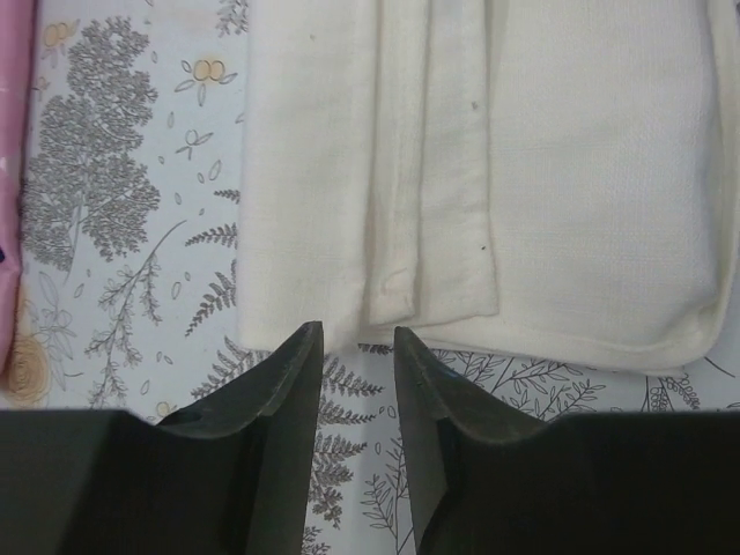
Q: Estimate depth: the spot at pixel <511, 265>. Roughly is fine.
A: 18 cm
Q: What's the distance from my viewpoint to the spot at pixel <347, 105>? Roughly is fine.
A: 18 cm
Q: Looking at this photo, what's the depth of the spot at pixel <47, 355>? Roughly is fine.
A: 24 cm
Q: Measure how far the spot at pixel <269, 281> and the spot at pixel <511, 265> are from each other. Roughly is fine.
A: 10 cm
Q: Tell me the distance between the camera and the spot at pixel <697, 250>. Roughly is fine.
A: 15 cm
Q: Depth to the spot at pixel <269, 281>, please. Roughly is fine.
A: 19 cm
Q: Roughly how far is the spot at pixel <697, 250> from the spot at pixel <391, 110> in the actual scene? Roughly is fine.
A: 12 cm
